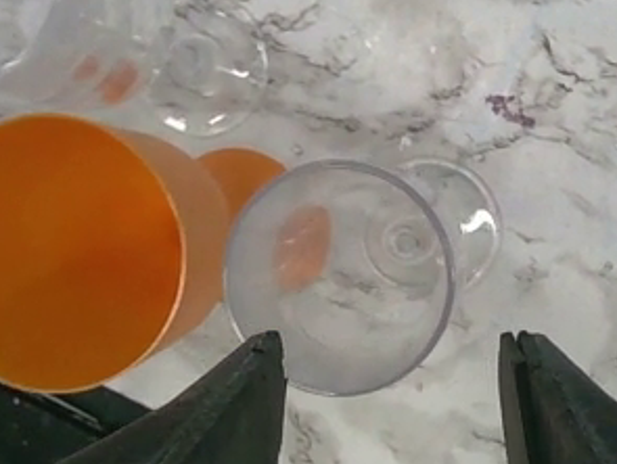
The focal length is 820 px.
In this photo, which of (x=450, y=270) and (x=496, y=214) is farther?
(x=496, y=214)

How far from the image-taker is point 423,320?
0.597 ft

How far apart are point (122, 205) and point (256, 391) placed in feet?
0.667

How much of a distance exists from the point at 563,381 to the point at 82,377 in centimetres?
18.0

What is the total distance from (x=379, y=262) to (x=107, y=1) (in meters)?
0.127

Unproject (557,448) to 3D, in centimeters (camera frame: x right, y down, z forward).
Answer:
(2.9, 2.6, 9.4)

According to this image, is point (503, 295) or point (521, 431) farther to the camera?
point (503, 295)

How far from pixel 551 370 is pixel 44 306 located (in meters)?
0.213

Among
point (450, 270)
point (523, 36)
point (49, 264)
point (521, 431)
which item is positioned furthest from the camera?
point (523, 36)

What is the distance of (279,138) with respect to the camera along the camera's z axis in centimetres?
40.4

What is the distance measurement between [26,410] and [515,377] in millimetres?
367

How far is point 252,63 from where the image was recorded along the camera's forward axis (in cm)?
40.5

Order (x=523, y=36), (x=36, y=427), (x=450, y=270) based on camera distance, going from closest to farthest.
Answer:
1. (x=450, y=270)
2. (x=523, y=36)
3. (x=36, y=427)

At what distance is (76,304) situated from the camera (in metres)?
0.300

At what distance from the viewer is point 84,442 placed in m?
0.438

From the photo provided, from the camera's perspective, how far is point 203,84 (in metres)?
0.411

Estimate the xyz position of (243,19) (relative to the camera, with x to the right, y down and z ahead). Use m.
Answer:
(-0.030, -0.102, 0.405)

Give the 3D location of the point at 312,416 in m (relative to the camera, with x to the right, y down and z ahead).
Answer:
(0.003, 0.091, 0.407)

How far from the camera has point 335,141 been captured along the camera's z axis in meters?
0.397

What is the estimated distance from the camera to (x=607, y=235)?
368 millimetres

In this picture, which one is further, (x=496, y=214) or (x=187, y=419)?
(x=496, y=214)

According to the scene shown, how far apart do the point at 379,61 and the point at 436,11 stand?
35mm

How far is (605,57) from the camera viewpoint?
36.4 cm
